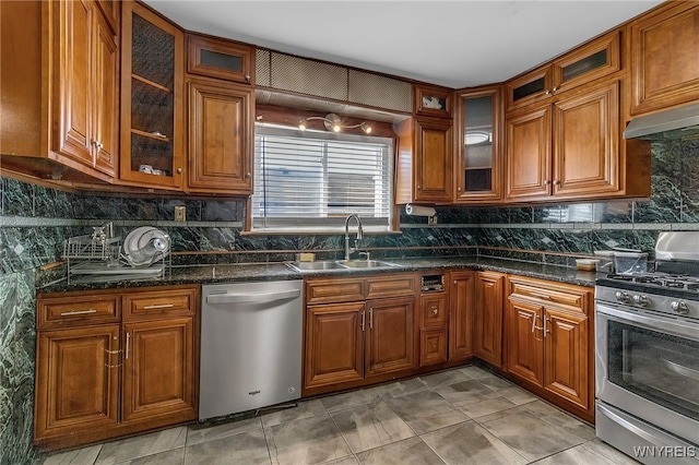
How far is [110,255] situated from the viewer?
212cm

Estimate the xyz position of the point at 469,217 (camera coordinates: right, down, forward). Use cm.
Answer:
(126, -15, 357)

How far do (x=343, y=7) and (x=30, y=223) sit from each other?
2.00m

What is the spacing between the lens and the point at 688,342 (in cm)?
162

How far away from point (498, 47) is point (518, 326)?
2.02 metres

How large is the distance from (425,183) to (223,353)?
2.09 meters

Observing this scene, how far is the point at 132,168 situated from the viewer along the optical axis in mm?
2002

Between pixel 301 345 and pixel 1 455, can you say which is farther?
pixel 301 345

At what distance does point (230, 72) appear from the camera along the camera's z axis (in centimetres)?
234

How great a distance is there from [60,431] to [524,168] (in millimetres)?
3492

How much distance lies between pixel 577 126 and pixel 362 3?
1709 mm

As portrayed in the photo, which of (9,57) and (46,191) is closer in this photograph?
(9,57)

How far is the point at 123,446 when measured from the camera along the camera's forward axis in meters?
1.88

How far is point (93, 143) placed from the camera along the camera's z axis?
1.59 m

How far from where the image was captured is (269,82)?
2432 millimetres

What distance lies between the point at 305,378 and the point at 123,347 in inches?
43.9

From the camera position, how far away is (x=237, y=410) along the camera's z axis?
84.4 inches

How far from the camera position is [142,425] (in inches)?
77.7

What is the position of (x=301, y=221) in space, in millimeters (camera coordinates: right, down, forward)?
(-420, -101, 3004)

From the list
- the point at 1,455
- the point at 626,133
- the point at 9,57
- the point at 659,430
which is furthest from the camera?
the point at 626,133

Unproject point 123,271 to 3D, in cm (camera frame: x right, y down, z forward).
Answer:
(-135, 23, 203)

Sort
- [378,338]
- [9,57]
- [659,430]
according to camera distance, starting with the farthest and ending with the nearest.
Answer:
[378,338] → [659,430] → [9,57]

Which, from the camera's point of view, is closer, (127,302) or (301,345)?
(127,302)
